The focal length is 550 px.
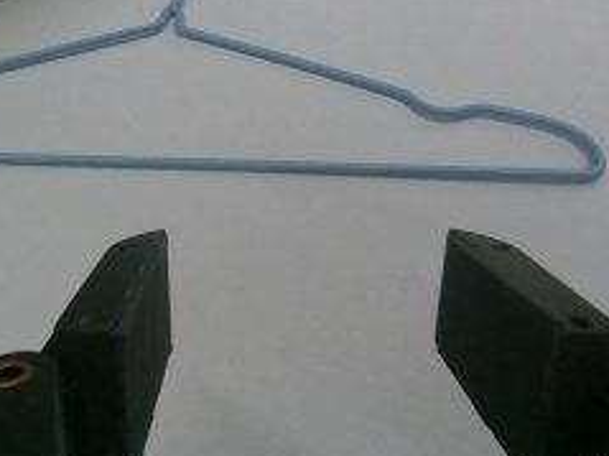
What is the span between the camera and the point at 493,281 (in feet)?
0.291

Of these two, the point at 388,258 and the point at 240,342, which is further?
the point at 388,258

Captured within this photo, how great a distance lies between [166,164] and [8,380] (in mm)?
181

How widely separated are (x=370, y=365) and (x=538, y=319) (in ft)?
0.360

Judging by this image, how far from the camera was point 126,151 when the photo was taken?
0.243 m

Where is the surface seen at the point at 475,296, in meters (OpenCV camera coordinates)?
(0.028, 0.012, 0.094)

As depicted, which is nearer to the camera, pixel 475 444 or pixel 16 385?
pixel 16 385

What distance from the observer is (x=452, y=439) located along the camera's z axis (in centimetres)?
16.7

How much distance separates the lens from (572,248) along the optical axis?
21.3cm

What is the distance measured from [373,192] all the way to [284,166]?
3.9 cm

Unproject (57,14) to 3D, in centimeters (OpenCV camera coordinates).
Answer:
(-14.2, -12.3, 30.9)

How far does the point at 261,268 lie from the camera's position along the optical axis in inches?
8.06

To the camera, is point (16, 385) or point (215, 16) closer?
point (16, 385)

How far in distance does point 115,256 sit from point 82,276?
0.125 meters

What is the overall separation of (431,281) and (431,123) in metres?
0.083

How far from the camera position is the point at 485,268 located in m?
0.091

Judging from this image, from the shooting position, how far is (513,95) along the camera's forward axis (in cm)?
26.5

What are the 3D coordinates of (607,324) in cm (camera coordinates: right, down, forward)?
(3.9, 1.3, 7.5)

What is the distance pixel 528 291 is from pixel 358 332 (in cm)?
11.2

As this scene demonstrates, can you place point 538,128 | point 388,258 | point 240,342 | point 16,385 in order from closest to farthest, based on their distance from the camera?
point 16,385, point 240,342, point 388,258, point 538,128

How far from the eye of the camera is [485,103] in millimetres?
262

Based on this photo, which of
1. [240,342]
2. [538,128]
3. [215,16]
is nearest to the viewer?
[240,342]

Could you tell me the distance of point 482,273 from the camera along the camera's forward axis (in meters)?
0.092
